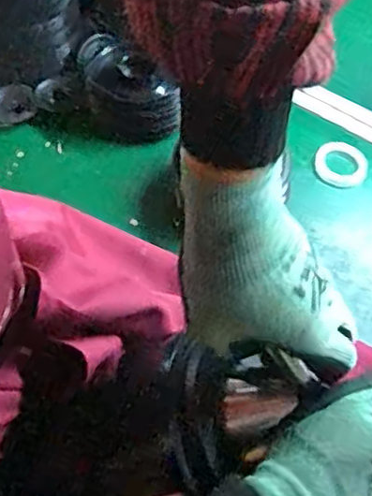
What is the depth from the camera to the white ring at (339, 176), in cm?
74.8
